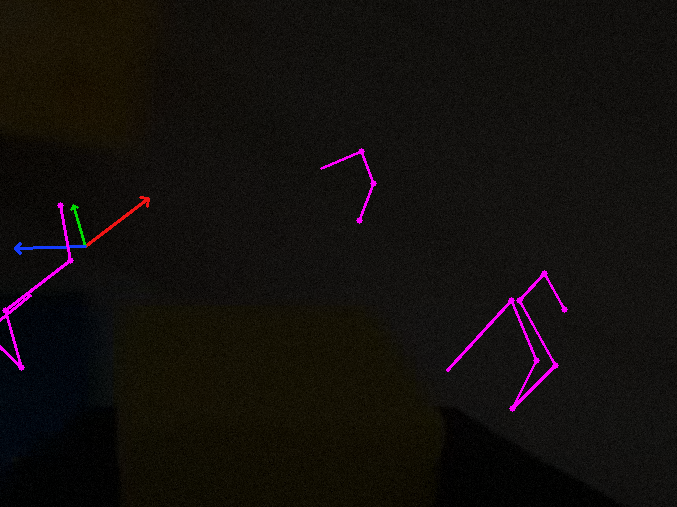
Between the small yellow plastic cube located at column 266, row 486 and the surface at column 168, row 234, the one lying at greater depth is the surface at column 168, row 234.
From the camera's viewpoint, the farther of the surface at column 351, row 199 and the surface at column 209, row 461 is the surface at column 351, row 199.
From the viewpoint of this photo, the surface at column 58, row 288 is 15.3 cm away.
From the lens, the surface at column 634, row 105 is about 15.9 cm away.
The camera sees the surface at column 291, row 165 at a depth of 15.4 cm.
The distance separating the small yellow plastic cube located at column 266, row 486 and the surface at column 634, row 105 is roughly 9.2 cm.
